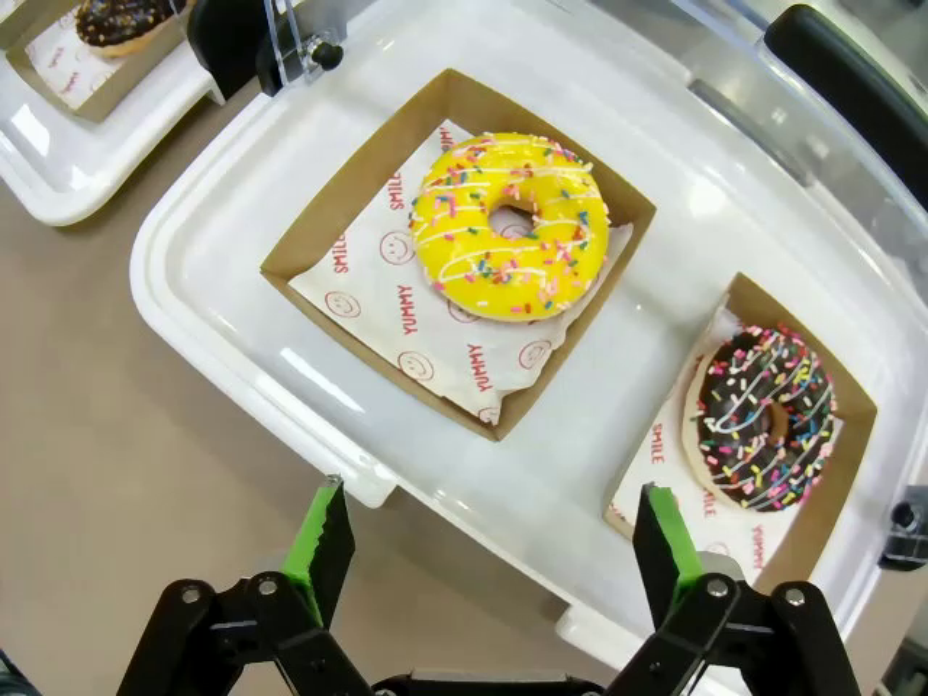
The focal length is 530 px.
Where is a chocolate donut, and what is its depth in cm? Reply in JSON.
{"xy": [118, 28], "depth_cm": 23.3}
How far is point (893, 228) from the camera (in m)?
0.272
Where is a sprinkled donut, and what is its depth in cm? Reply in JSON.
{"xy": [759, 413], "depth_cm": 22.4}
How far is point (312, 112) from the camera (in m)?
0.260
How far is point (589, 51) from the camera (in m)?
0.284
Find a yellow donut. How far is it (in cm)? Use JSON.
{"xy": [527, 279], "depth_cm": 22.5}
